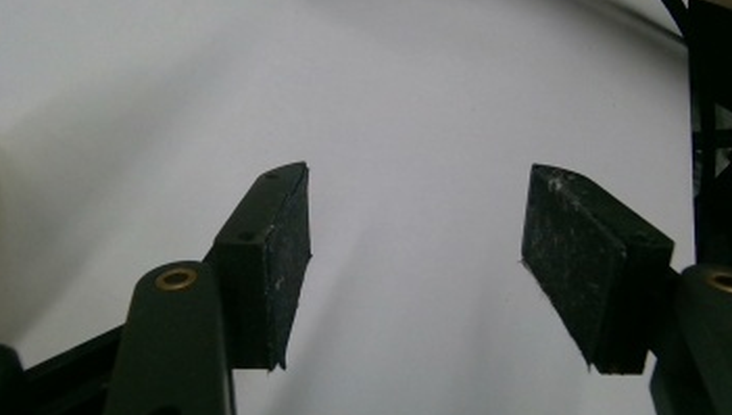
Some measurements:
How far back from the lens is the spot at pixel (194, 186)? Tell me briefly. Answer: 185 millimetres, roughly.
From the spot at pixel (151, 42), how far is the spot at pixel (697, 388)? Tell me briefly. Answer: Roughly 237 millimetres.
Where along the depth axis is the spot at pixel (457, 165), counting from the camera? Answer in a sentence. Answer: The spot at pixel (457, 165) sits about 227 millimetres away.
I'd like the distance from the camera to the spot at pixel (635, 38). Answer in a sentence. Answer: I'd say 331 millimetres.
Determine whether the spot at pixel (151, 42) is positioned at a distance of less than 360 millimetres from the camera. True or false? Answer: true
